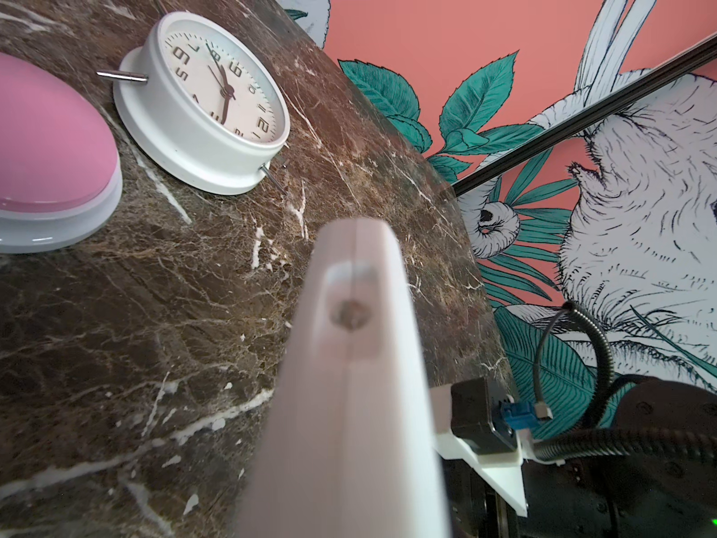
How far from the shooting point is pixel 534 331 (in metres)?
0.765

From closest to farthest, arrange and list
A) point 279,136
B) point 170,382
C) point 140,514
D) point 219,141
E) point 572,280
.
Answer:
point 140,514 → point 170,382 → point 219,141 → point 279,136 → point 572,280

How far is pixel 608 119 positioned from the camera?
752 millimetres

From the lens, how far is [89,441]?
141mm

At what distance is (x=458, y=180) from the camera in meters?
0.946

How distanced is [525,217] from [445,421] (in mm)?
804

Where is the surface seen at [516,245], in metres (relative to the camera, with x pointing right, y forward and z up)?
(0.441, 0.833, 0.063)

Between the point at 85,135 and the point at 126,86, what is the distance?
0.062 meters

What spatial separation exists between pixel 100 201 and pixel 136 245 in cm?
3.4

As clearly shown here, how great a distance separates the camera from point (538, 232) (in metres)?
0.804

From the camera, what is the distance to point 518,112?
74.8cm

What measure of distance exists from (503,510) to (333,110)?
0.469 meters

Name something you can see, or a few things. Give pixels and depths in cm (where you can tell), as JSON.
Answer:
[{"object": "round white clock", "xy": [205, 97]}, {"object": "remote", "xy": [349, 372]}, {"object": "pink dome button", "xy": [19, 130], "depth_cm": 12.9}]

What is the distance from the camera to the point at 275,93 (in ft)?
0.836

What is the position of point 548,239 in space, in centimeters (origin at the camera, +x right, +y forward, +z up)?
(50.0, 78.5, 7.3)

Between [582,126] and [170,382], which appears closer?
[170,382]

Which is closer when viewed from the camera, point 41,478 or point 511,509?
point 41,478

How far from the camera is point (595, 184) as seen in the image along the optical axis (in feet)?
2.434
